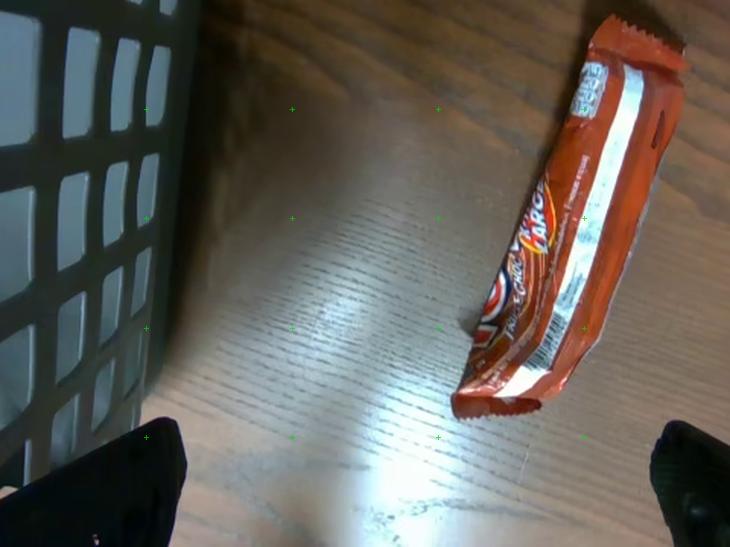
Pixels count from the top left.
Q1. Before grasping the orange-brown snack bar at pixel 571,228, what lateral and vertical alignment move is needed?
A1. 6.2cm to the right / 0.3cm up

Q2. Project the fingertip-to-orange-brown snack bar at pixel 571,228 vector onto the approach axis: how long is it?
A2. 11.1cm

